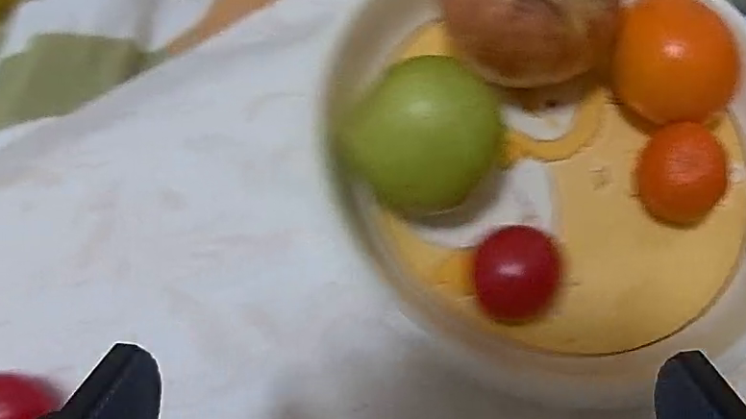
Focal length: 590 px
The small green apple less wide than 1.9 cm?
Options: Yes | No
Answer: No
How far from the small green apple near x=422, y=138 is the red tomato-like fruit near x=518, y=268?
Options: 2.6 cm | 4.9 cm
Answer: 4.9 cm
